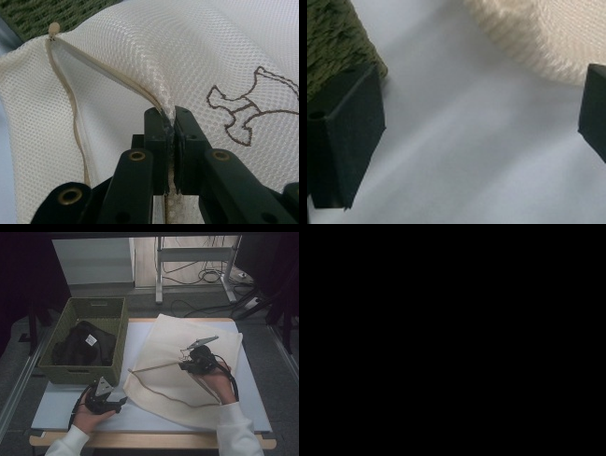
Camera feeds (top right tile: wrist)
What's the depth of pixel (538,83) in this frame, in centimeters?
approximately 14.7 centimeters

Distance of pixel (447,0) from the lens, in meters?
approximately 0.171 meters

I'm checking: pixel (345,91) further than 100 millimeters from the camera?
no

